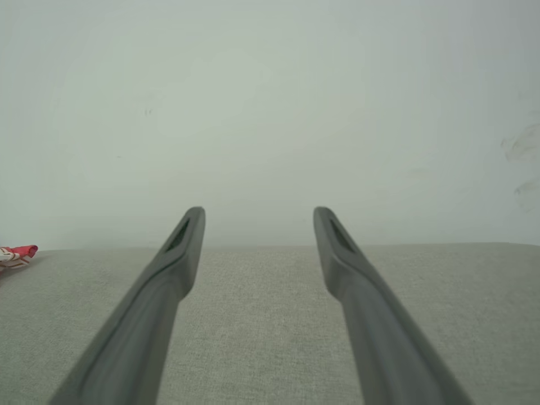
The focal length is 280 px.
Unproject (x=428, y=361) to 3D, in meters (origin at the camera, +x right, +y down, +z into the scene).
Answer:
(0.032, 0.032, 0.056)

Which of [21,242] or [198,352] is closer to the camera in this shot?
[198,352]

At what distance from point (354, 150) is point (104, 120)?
1.819 feet

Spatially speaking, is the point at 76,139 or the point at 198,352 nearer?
the point at 198,352

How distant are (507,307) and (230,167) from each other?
499 millimetres

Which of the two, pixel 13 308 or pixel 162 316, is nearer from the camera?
pixel 162 316

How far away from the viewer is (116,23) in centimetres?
52.4

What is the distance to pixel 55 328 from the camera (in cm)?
32.6

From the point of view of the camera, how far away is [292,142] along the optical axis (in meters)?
0.57

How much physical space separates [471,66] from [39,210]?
42.00 inches

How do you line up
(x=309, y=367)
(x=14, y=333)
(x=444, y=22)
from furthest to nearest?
(x=444, y=22) → (x=14, y=333) → (x=309, y=367)

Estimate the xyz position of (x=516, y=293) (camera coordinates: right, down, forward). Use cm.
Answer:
(28.8, 10.7, 32.6)

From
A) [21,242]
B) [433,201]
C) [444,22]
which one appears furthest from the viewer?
[21,242]

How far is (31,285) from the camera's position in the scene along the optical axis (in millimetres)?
428

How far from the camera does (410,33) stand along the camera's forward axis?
1.564 feet

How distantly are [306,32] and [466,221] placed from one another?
49.6 cm

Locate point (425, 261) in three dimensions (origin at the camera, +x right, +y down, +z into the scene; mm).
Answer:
(220, 84, 399)

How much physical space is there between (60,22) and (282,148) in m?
0.54

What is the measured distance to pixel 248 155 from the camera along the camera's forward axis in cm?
59.1

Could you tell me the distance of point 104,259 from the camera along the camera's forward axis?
0.50 metres

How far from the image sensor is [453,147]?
536mm

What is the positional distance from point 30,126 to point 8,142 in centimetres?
9.3

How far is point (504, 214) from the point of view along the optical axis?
1.867 feet
